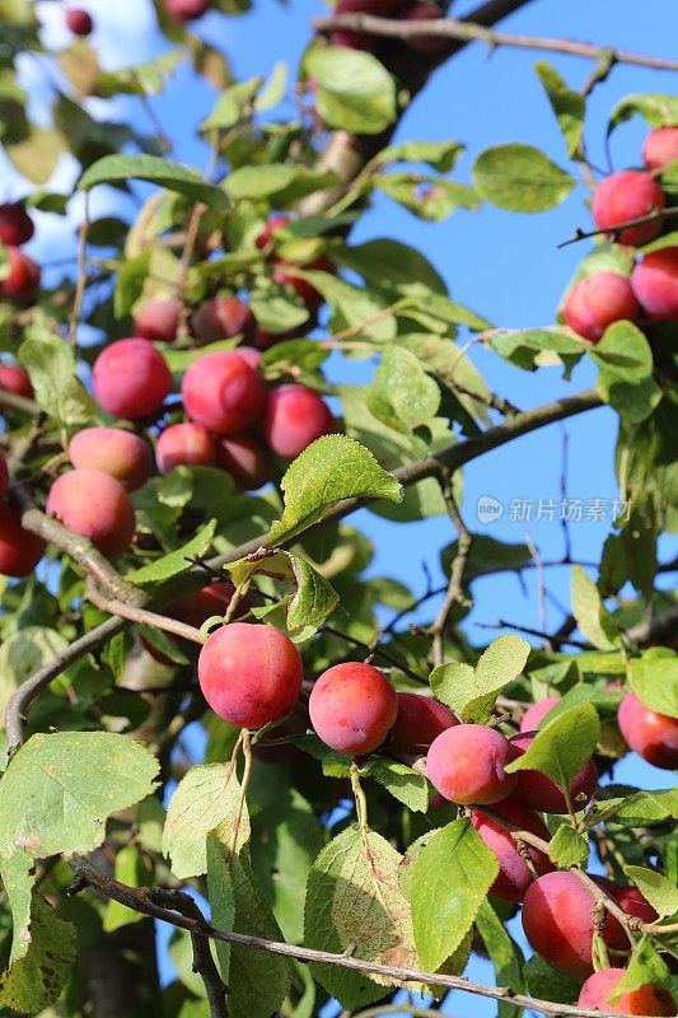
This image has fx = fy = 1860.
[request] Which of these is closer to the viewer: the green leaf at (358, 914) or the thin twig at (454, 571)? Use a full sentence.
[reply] Out of the green leaf at (358, 914) and the thin twig at (454, 571), closest to the camera is the green leaf.
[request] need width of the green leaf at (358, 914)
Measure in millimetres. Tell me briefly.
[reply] Measured across, the green leaf at (358, 914) comes to 44 mm.
